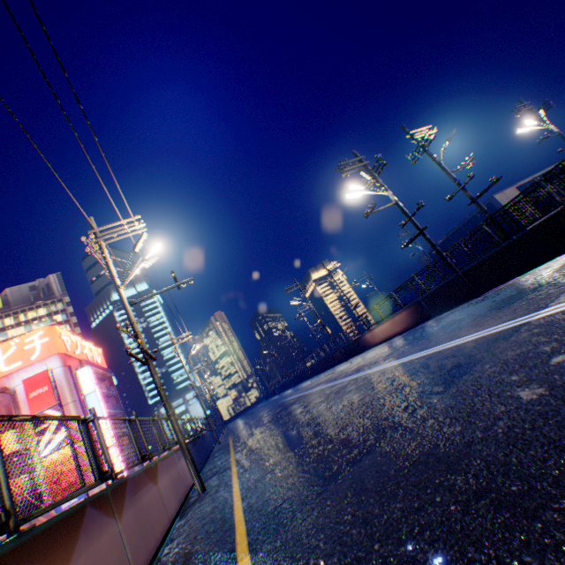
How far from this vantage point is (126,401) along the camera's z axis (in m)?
79.6

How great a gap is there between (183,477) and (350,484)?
7.85 metres

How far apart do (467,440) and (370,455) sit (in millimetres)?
1319

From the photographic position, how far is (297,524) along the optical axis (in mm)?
2951

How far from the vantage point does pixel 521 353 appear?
375 centimetres

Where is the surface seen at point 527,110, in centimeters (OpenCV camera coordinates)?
(1869, -1310, 2155)

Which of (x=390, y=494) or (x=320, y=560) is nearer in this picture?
(x=320, y=560)

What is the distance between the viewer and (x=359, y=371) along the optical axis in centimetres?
1273

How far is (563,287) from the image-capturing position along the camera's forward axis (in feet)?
18.6

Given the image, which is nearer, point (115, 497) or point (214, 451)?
point (115, 497)

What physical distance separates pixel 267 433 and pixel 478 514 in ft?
35.5

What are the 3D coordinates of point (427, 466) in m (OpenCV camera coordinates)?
(1.31, 1.67, 2.56)

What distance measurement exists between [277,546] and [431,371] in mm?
4174

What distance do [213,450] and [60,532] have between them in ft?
61.5

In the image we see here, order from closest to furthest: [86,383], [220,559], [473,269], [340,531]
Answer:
[340,531] < [220,559] < [473,269] < [86,383]

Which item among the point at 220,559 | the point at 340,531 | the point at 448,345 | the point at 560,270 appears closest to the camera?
the point at 340,531

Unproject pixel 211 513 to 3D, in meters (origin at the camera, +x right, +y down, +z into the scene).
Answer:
(-1.31, 4.26, 5.21)

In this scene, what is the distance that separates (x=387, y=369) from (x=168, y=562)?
272 inches

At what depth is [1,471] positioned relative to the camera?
8.59 ft

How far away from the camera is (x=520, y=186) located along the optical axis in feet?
128

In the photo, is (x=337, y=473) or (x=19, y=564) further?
(x=337, y=473)

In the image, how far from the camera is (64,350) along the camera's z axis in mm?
35500

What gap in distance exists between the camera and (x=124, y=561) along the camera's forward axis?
3742 mm
